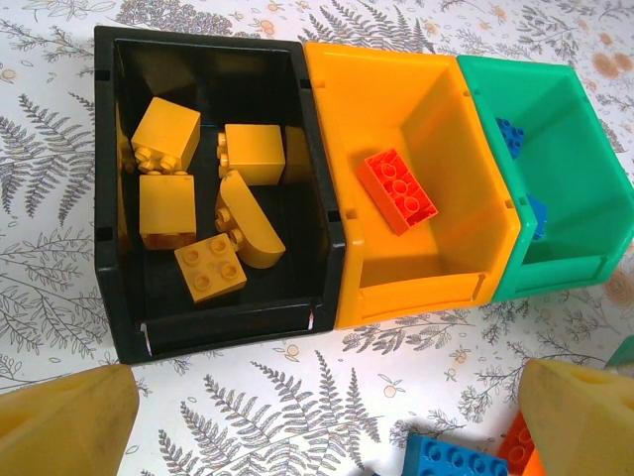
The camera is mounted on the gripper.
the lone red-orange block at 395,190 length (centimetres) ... 6.3
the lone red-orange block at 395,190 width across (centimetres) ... 3.8
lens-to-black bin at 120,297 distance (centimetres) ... 17.8
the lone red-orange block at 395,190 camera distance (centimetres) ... 30.8
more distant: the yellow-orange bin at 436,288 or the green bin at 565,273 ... green bin
